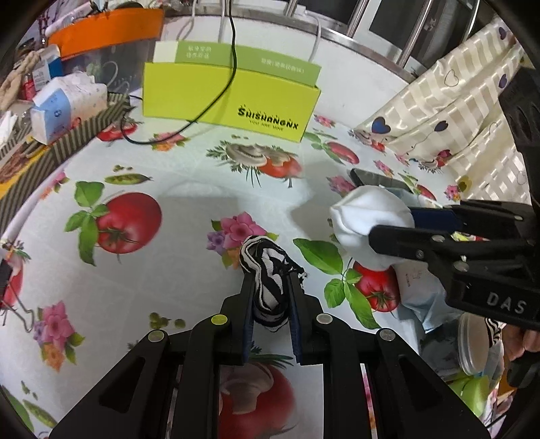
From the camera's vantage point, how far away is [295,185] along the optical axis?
9.38 inches

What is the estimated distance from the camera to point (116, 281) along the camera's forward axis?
4.67 inches

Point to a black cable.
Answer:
(210, 105)

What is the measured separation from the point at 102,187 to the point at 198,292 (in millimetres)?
152

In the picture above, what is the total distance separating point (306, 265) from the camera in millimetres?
174

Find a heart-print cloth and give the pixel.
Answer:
(456, 111)

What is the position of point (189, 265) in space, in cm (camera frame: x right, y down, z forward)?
(-5.9, 2.9, 14.6)

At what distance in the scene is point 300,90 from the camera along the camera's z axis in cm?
24.4

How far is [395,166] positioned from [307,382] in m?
0.474

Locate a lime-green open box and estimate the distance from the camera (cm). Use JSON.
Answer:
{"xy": [230, 98], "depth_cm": 25.5}

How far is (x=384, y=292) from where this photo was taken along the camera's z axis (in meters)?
0.177

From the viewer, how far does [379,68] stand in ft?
1.036

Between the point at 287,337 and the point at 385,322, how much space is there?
0.324 feet

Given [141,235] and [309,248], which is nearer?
[141,235]

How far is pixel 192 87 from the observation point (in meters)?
0.235

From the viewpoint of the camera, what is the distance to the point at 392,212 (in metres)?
0.121

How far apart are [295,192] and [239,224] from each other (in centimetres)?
8.3

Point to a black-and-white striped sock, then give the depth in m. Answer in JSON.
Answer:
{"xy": [268, 270], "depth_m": 0.114}

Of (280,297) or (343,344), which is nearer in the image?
(343,344)

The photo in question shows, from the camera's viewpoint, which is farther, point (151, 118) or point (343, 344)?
point (151, 118)

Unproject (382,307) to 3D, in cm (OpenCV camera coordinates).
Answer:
(10.8, 7.7, 16.5)
